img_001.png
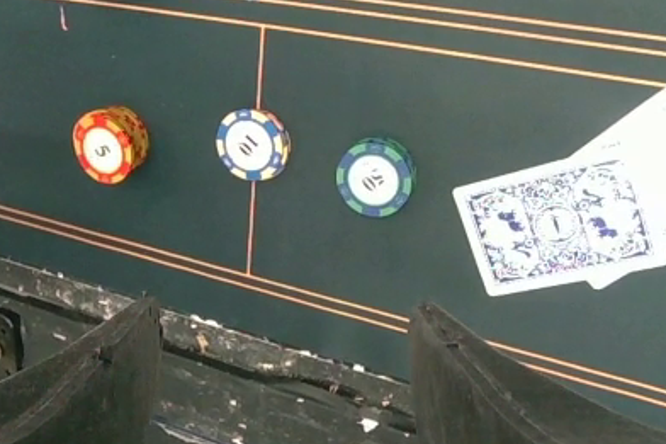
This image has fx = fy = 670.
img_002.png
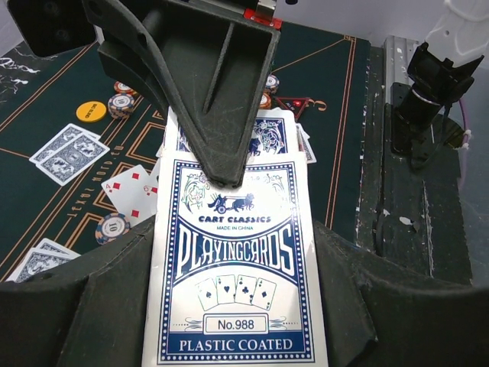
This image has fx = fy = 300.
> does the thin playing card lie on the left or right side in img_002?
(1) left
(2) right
1
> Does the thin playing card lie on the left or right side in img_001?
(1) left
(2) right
2
